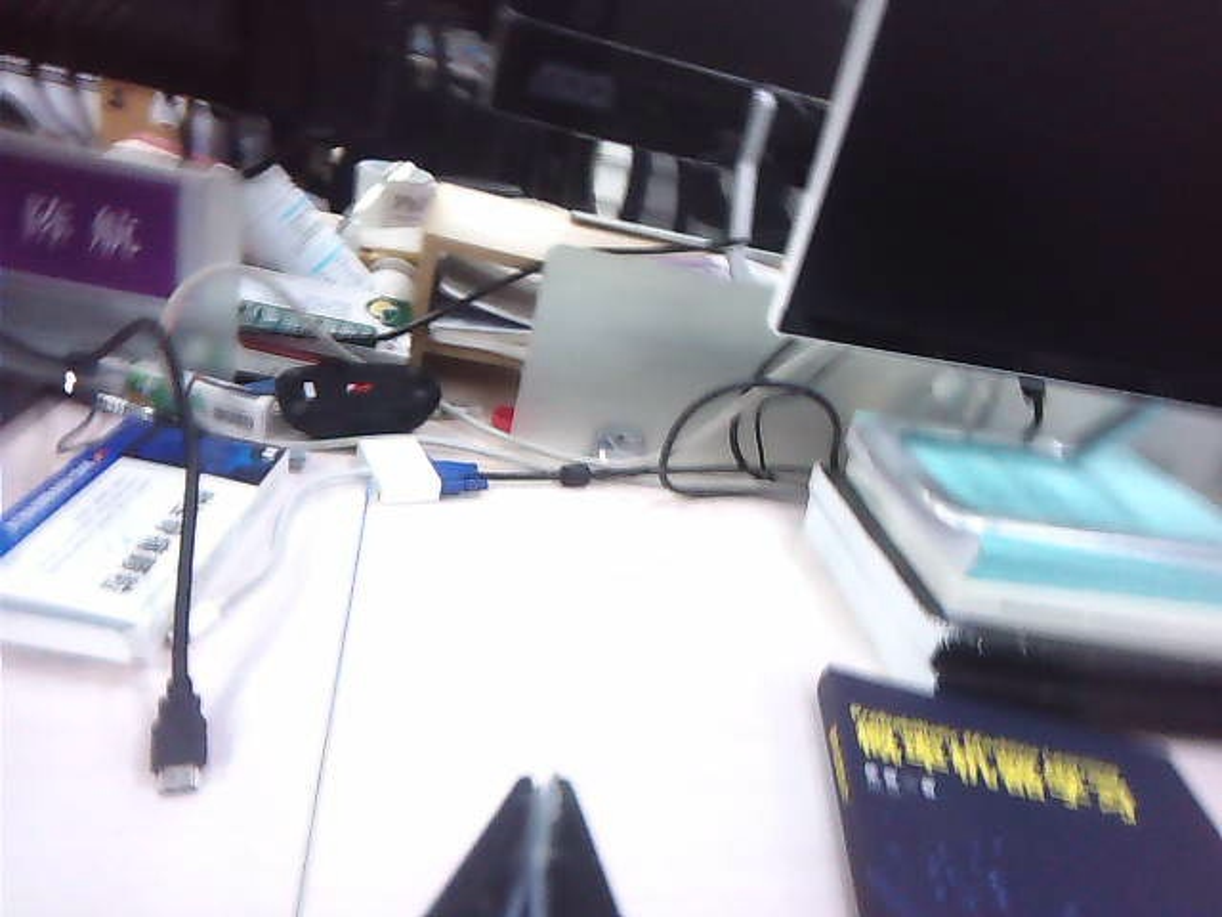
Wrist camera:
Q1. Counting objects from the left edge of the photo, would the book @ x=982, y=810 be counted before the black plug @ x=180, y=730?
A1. no

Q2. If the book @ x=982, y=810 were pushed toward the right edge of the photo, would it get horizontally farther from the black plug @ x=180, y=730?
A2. yes

